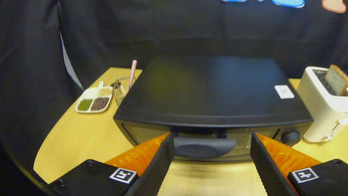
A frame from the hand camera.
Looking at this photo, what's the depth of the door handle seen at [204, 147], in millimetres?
176 mm

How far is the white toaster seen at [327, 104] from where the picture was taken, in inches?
8.0 in

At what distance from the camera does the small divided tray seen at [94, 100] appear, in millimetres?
502 mm

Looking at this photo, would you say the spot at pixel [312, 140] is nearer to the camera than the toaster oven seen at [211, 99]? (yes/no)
no

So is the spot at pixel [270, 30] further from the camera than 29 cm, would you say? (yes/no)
yes

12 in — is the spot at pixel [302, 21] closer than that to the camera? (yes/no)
no

